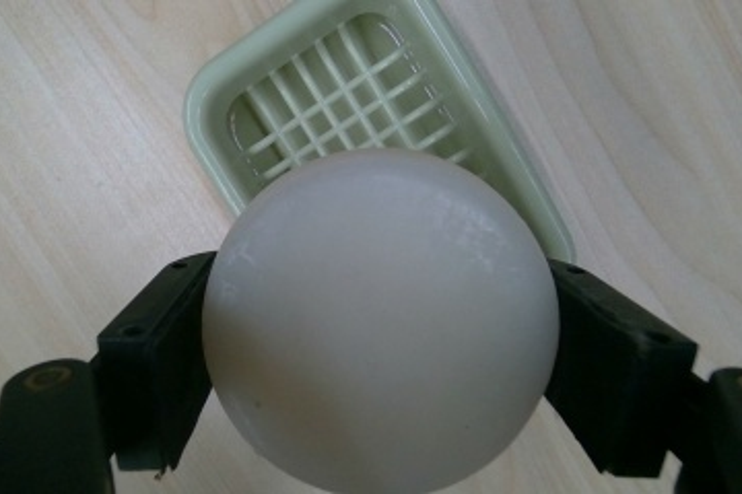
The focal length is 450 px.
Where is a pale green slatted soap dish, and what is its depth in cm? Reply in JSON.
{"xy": [351, 77], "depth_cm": 15.2}
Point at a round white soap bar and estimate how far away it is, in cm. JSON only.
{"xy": [382, 318], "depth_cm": 7.5}
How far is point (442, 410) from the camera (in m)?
0.077
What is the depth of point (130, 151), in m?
0.172
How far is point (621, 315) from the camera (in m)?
0.071
